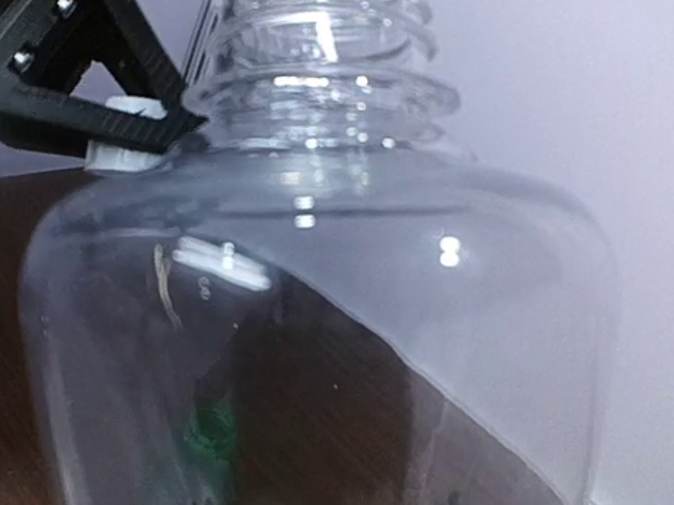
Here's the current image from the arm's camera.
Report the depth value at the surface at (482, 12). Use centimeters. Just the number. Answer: 53.9
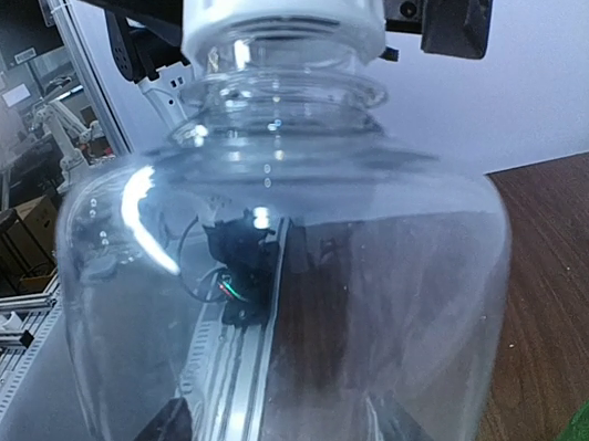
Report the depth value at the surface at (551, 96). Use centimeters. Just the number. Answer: 60.1
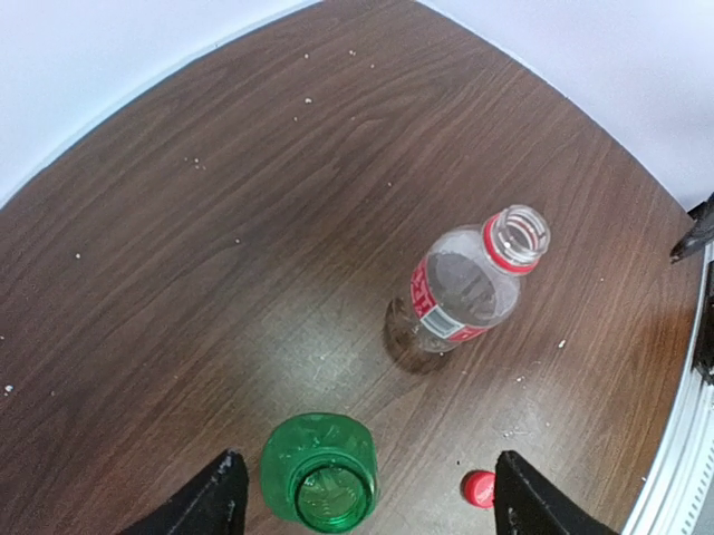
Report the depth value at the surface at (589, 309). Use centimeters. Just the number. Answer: 33.8
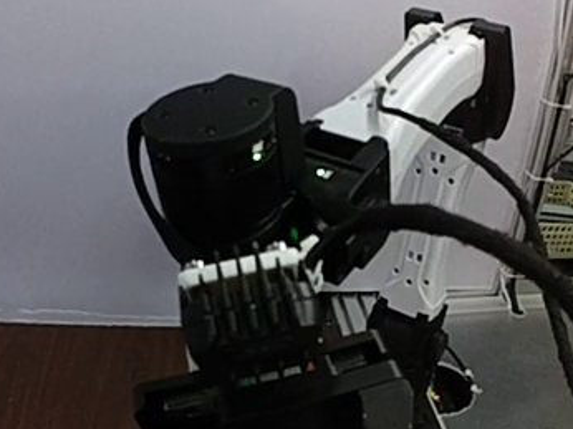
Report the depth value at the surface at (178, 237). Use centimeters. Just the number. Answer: 24.7
